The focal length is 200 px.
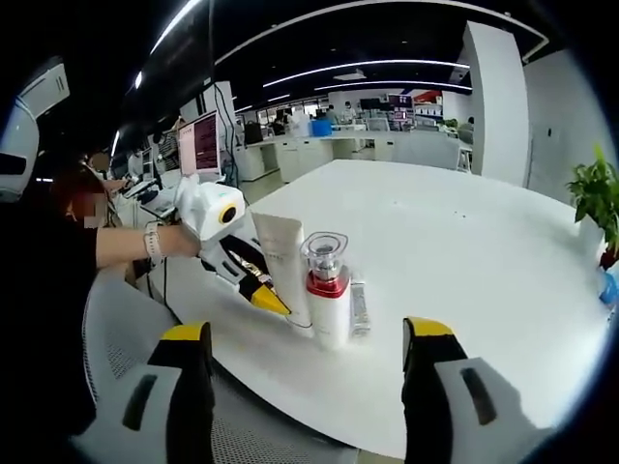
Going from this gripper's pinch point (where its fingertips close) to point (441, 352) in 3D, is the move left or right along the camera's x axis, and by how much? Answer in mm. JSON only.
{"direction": "right", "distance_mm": 46}

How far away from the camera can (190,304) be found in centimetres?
33.6

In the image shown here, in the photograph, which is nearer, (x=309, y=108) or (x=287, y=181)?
(x=287, y=181)

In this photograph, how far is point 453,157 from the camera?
87.9cm

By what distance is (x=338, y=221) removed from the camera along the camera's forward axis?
0.536 meters

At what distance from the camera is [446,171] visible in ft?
2.693

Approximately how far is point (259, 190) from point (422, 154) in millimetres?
2564

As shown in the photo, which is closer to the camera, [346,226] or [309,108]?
[346,226]

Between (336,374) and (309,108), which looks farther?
(309,108)

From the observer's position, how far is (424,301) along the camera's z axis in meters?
0.276

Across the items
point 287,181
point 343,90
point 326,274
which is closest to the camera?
point 326,274

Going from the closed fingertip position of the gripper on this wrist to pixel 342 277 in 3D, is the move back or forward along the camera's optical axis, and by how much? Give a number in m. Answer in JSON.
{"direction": "forward", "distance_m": 0.056}

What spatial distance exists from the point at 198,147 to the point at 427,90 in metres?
5.880

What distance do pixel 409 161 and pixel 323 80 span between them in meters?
4.904

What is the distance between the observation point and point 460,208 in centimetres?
50.3

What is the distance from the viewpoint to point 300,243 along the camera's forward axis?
18.0 cm

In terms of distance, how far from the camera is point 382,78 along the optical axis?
4075 mm

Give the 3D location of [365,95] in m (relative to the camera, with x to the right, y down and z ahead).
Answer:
(1.518, -3.615, 4.385)

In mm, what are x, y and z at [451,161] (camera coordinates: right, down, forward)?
(806, -391, 893)

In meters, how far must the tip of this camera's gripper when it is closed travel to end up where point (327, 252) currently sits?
0.055

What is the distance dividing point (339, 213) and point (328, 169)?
506 millimetres

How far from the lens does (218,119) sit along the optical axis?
21.20 inches

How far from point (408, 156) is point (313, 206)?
0.848 metres

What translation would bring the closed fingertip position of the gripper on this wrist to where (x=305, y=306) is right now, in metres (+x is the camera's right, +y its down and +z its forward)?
(-0.014, 0.030, 0.093)

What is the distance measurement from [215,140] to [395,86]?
5.709m

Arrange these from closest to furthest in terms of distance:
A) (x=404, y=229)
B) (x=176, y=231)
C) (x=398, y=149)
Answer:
(x=176, y=231) < (x=404, y=229) < (x=398, y=149)

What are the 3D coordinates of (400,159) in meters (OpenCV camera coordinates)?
(0.582, -0.447, 1.129)
